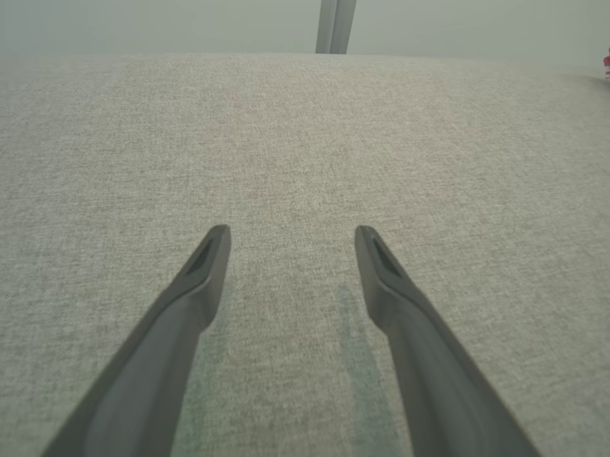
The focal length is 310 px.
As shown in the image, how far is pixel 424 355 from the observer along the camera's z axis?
2.61 inches

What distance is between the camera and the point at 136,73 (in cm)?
23.3

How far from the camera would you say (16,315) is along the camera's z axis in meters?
0.101

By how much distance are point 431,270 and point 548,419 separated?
62 mm

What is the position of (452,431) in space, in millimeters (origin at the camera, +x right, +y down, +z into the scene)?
(26, 35, 55)

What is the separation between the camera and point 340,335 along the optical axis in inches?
4.46

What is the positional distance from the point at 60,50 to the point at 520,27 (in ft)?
3.120

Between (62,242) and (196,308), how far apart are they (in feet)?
0.290

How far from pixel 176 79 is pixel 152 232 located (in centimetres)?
15.9

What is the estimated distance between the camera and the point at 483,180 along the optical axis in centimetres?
17.8

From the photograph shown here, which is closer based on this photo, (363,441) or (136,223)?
(363,441)

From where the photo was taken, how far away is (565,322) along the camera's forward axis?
0.129 meters

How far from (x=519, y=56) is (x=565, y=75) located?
1.674 ft

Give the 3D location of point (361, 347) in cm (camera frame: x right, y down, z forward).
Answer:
(2.0, 4.2, 11.2)

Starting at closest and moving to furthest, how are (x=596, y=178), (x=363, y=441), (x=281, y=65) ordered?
(x=363, y=441) → (x=596, y=178) → (x=281, y=65)

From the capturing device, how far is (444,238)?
14.7cm

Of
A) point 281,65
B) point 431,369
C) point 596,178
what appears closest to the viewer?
point 431,369

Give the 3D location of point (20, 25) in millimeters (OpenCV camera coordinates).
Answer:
(-475, -342, 450)

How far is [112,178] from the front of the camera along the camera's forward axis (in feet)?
0.484

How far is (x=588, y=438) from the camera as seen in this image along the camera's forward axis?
105mm

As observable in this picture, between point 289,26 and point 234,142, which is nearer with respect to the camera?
point 234,142

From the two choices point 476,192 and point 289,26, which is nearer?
point 476,192

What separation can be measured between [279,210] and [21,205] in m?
0.120
